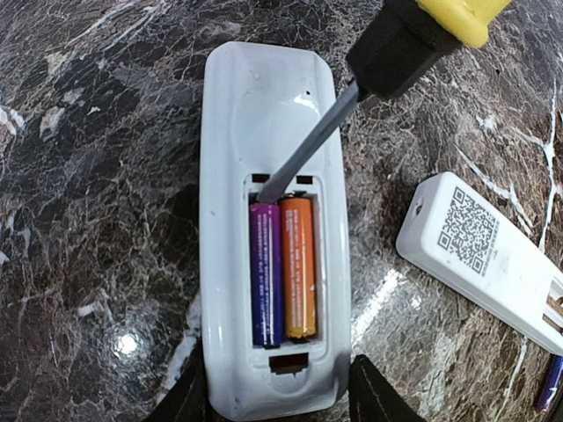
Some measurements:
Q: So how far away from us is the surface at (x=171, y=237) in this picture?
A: ~10.4 cm.
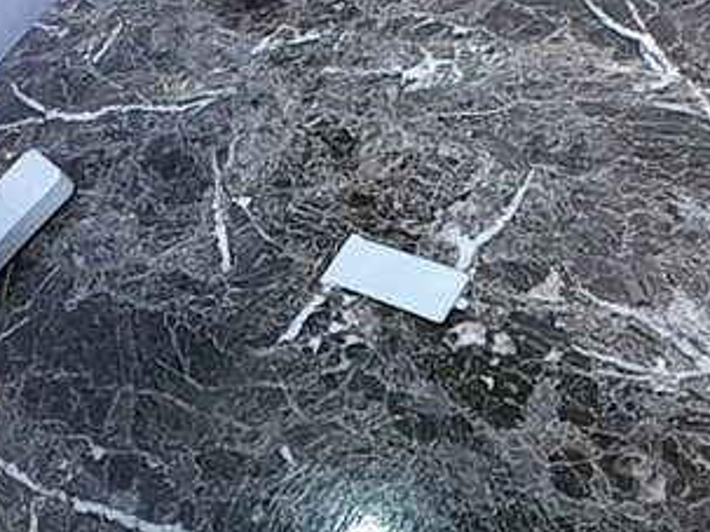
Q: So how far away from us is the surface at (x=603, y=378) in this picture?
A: ~27.2 cm.
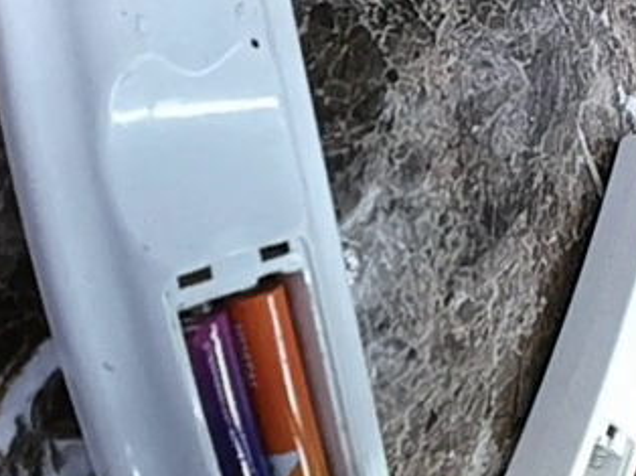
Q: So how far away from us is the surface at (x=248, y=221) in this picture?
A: ~9.9 cm.
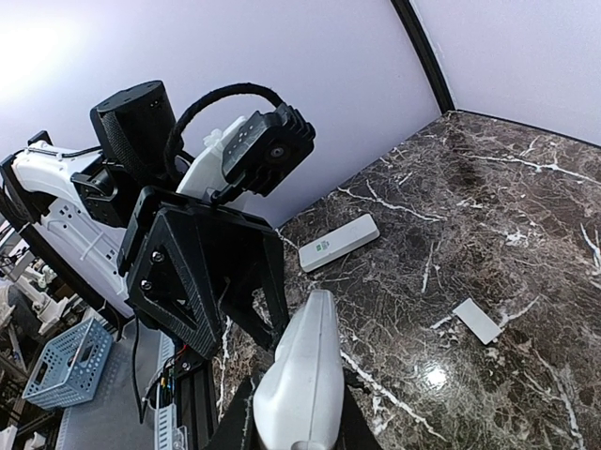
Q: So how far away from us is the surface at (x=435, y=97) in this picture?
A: ~71.9 cm.
